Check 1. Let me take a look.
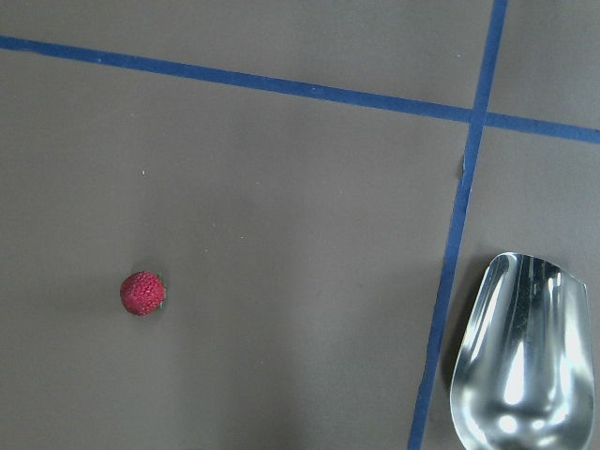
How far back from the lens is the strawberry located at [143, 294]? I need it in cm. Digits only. 31.1
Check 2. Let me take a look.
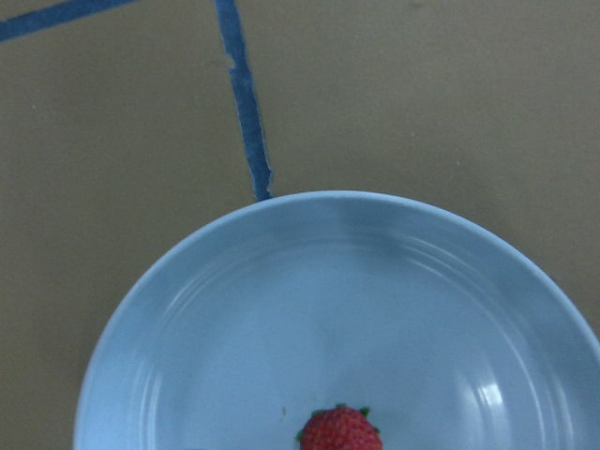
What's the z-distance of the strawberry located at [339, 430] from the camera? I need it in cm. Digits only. 17.2
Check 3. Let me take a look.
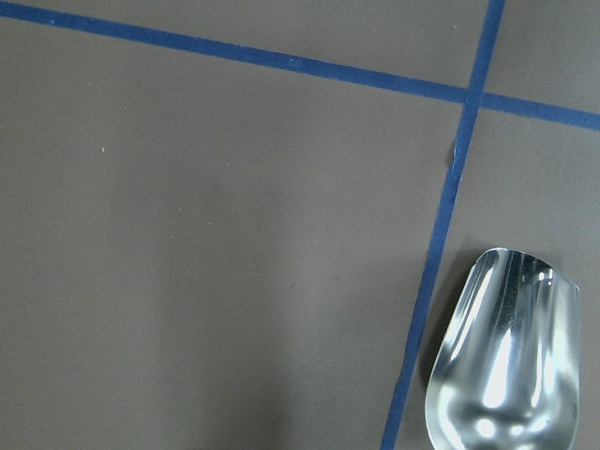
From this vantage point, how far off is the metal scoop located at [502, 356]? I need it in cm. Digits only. 29.3
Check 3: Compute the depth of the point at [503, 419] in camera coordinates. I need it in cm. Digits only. 29.4
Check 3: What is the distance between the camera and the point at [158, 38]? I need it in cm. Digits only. 28.9
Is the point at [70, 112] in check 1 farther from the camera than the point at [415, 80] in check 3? yes
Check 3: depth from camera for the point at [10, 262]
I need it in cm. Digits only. 31.3
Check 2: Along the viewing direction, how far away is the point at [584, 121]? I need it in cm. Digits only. 17.2
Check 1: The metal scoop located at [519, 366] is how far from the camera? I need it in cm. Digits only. 31.0
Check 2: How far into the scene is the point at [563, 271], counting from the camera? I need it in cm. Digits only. 17.1
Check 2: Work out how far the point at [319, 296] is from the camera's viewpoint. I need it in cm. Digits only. 17.7
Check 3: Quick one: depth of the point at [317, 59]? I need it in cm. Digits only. 28.6
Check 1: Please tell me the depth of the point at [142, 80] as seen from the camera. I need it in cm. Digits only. 32.6
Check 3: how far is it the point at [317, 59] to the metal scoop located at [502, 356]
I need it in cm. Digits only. 23.5
